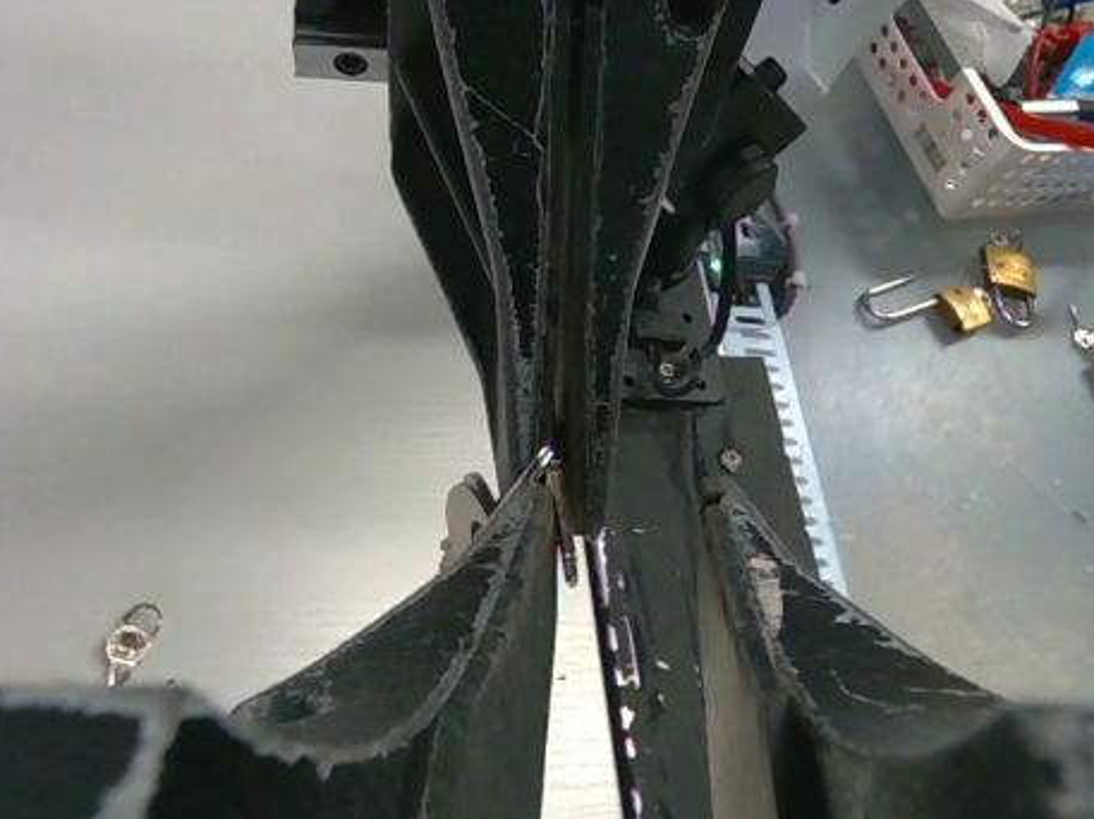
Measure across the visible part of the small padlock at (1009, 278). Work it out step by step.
Real size ≈ 6.2 cm
Edge pixels: (1001, 235), (1019, 327)
Size in pixels = √((1019 - 1001)² + (327 - 235)²) = 94 px
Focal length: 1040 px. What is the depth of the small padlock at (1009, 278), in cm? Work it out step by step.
Distance from the camera = focal length · real size / size in pixels = 1040 · 6.2 / 94 = 68.6 cm
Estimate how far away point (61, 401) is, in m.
0.411
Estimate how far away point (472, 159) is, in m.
0.140
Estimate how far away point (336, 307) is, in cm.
48.1
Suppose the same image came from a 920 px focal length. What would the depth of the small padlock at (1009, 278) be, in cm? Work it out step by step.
Distance from the camera = focal length · real size / size in pixels = 920 · 6.2 / 94 = 60.7 cm
